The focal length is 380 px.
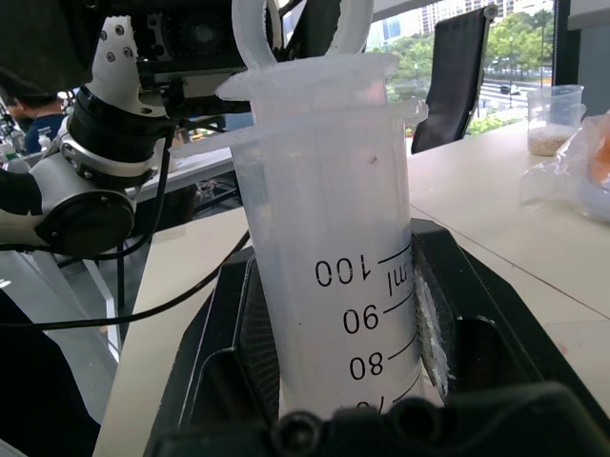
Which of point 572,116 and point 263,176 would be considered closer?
point 263,176

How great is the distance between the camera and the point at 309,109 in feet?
0.219

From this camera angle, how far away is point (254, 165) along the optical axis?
70mm

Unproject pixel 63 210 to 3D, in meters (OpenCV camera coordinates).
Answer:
(-0.163, -0.012, 0.256)

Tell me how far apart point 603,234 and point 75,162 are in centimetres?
47.2

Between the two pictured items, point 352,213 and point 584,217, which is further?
point 584,217

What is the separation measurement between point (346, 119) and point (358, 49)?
2.0 centimetres

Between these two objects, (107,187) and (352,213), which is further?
(107,187)

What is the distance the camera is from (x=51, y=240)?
265mm

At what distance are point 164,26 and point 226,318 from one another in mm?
116

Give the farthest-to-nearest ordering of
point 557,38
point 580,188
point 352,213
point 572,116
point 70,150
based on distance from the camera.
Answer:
point 557,38
point 572,116
point 580,188
point 70,150
point 352,213

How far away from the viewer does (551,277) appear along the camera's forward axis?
0.326 m

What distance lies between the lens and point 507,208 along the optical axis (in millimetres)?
455

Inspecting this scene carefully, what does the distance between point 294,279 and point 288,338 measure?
14mm

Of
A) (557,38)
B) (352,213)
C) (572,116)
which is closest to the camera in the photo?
(352,213)

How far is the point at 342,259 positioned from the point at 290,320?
0.017 m

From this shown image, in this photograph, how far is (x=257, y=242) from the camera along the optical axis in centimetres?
7.5

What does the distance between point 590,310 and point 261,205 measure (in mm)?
319

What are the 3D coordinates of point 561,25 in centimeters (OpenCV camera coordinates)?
(53.9, -41.9, 76.5)

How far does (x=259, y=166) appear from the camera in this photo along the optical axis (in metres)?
0.069

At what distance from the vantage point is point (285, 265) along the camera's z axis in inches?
2.82

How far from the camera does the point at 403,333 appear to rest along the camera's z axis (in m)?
0.077

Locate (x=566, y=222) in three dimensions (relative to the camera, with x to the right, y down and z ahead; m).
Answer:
(0.289, -0.006, 0.403)
